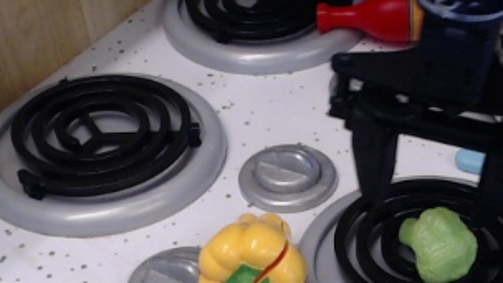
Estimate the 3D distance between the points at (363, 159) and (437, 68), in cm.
5.9
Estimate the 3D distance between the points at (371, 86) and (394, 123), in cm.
1.9
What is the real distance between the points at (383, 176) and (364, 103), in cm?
4.6
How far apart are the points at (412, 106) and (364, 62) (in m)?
0.029
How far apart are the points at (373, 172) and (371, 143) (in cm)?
1.7
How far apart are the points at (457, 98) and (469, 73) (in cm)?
1.3
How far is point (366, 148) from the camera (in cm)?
43.8
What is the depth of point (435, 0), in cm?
38.0
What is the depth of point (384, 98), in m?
0.438
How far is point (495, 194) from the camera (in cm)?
44.0
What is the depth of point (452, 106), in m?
0.413
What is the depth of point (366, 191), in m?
0.457
